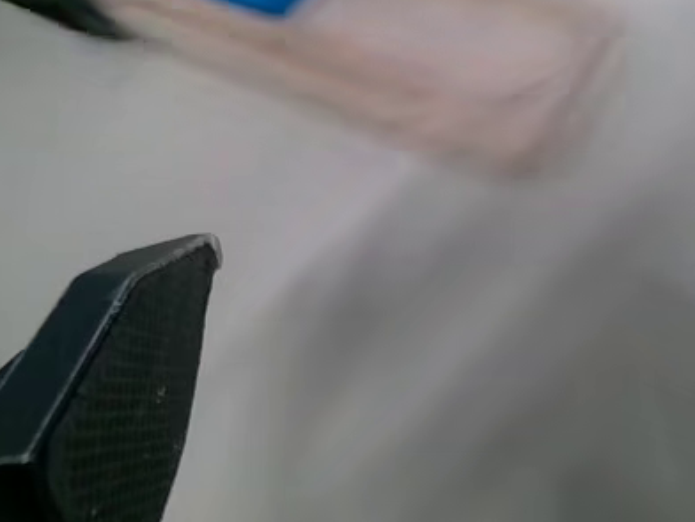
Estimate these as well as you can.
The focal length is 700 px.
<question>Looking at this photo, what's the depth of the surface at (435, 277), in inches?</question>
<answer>That's 5.7 inches.</answer>
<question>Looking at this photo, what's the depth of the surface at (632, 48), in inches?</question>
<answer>That's 6.2 inches.</answer>
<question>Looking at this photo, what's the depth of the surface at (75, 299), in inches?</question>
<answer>That's 2.9 inches.</answer>
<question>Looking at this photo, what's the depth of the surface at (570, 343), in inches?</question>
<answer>That's 5.1 inches.</answer>
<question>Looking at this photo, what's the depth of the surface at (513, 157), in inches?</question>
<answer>That's 6.0 inches.</answer>
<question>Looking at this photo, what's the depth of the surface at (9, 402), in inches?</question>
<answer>That's 2.5 inches.</answer>
